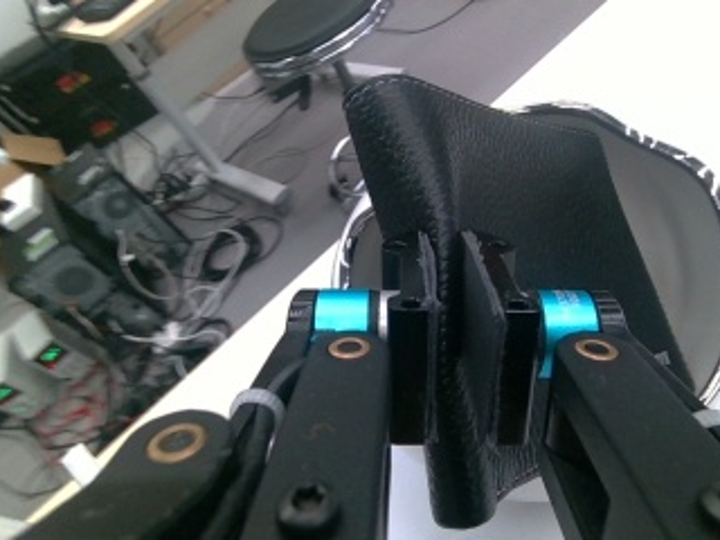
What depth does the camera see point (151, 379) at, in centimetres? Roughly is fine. around 129 cm
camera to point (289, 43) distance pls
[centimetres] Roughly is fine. around 90 cm
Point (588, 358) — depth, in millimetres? around 68 mm
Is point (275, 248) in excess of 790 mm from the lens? yes
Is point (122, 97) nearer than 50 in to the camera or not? no
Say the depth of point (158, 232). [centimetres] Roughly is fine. around 147 cm
